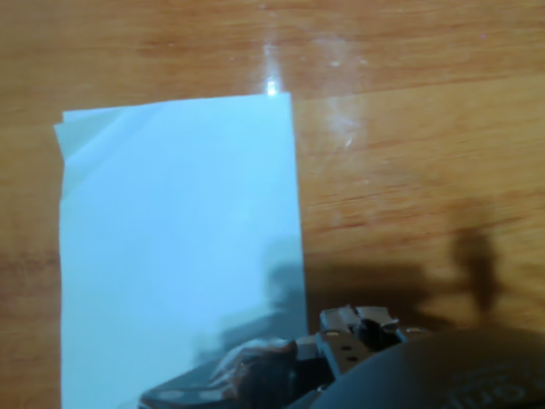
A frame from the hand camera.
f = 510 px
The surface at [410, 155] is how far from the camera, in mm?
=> 327
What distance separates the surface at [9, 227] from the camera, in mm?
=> 335
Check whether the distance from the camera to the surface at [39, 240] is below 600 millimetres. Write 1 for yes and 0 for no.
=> 1
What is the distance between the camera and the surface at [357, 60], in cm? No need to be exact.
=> 33
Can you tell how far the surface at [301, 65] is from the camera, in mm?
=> 327
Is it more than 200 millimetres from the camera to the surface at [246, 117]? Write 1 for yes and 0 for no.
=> 1
